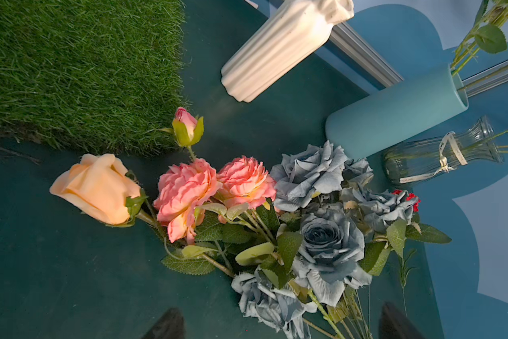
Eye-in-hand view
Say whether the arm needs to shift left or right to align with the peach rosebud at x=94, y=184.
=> left
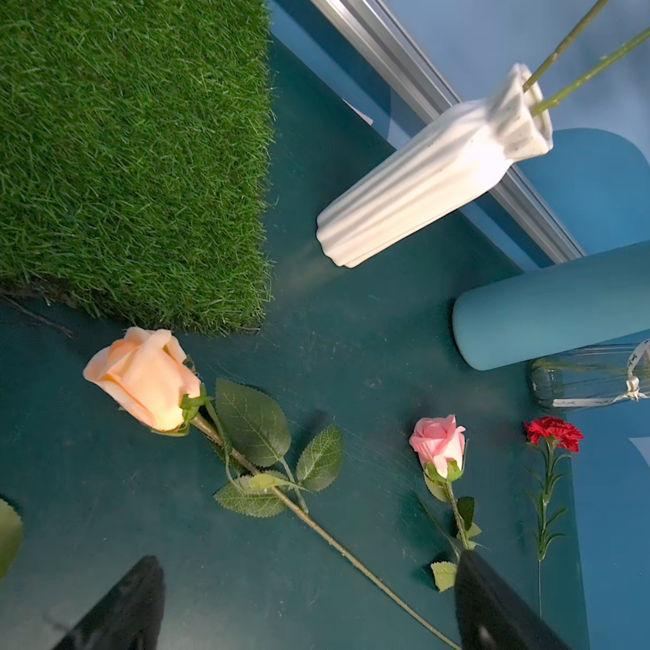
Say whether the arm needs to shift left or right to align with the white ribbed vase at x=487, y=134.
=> right
